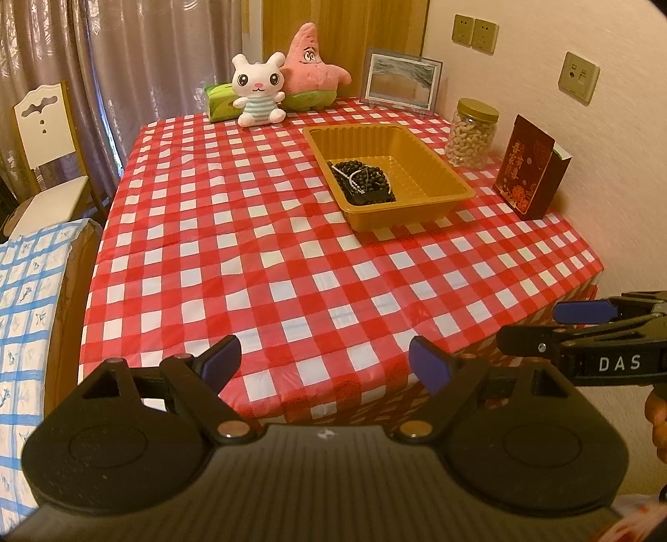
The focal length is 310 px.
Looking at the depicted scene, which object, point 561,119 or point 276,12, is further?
point 276,12

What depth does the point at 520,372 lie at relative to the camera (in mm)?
78

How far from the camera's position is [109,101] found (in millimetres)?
1187

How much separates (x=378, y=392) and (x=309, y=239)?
0.220 m

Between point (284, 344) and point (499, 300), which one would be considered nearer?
point (284, 344)

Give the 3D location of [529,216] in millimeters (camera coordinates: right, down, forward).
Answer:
(376, -87, 479)

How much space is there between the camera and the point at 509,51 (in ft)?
1.628

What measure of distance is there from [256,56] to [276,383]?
904 millimetres

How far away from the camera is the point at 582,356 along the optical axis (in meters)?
0.108

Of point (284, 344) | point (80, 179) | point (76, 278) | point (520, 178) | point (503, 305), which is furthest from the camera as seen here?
point (80, 179)

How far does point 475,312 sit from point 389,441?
33.6 cm

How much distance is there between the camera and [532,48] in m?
0.432

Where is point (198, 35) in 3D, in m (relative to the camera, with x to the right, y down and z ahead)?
(-0.632, -1.134, 1.138)

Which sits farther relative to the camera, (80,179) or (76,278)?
(80,179)

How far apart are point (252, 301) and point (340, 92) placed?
2.458 ft

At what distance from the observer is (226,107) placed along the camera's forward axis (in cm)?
67.2

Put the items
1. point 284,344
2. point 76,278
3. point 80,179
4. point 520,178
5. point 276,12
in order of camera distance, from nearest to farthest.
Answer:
point 284,344 → point 520,178 → point 276,12 → point 76,278 → point 80,179

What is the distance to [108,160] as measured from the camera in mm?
1402

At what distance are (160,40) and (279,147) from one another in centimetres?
123.1

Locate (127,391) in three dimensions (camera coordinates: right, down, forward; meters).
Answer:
(-0.053, 0.034, 0.066)

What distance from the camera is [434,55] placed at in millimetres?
751

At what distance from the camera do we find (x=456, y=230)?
0.451m

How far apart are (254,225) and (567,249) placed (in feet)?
1.774
